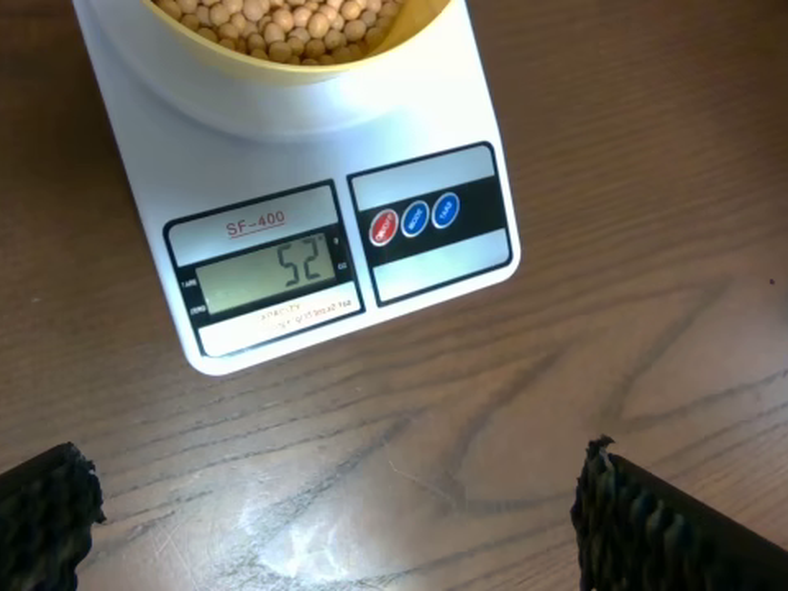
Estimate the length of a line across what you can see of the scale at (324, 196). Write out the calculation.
Real size ≈ 15.0 cm
Opposite edges: (134, 192), (485, 83)
Apparent size = √((485 - 134)² + (192 - 83)²) = 368 px
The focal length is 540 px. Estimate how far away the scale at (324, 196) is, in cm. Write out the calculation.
Distance = focal length × real size / apparent size = 540 × 15.0 / 368 = 22.0 cm
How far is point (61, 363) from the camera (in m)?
0.205
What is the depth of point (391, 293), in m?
0.223
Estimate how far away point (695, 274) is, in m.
0.287
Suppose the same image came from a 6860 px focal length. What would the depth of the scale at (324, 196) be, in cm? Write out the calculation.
Distance = focal length × real size / apparent size = 6860 × 15.0 / 368 = 279.6 cm
